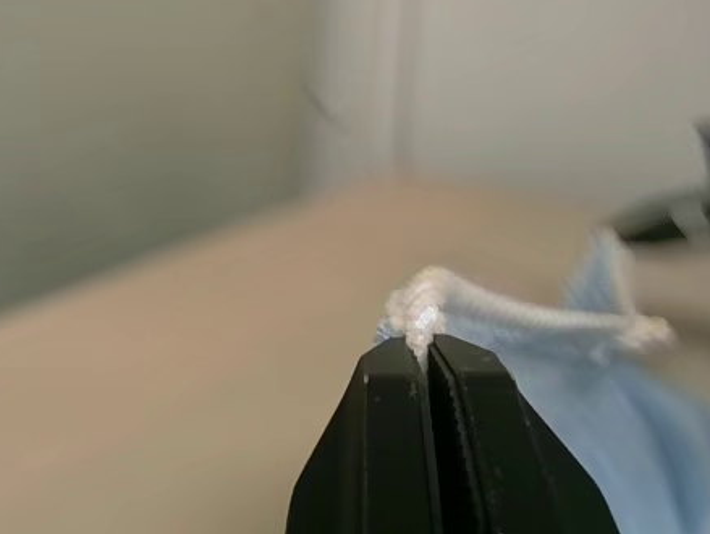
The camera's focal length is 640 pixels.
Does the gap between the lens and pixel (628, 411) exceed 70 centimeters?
No

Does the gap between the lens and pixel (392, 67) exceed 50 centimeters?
Yes

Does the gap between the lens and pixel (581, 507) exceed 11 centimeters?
No

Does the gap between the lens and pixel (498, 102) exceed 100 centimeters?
No

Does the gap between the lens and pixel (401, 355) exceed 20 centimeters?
No

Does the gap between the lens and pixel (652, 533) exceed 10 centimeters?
Yes

